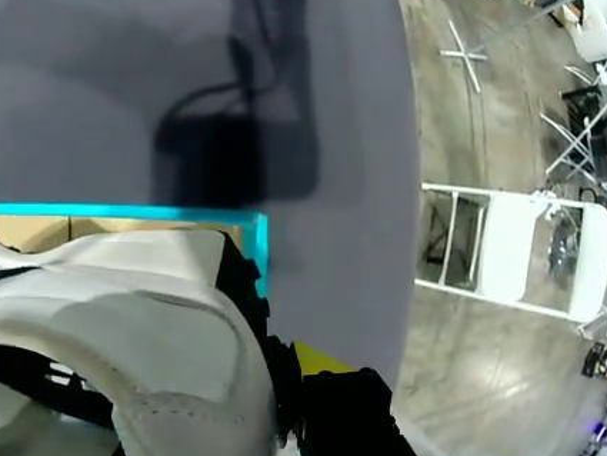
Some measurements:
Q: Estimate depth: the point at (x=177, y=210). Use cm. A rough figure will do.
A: roughly 19 cm
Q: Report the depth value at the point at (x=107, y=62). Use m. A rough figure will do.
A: roughly 0.28 m
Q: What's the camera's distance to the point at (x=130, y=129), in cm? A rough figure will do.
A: roughly 30 cm
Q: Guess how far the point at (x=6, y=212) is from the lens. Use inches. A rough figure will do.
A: roughly 6 in
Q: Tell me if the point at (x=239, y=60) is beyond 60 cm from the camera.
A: no
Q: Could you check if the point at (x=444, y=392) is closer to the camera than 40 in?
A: no
